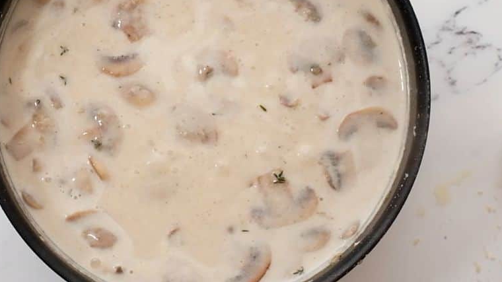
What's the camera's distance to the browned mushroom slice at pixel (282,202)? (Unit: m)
0.607

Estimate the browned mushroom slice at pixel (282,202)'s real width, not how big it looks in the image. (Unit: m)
0.028

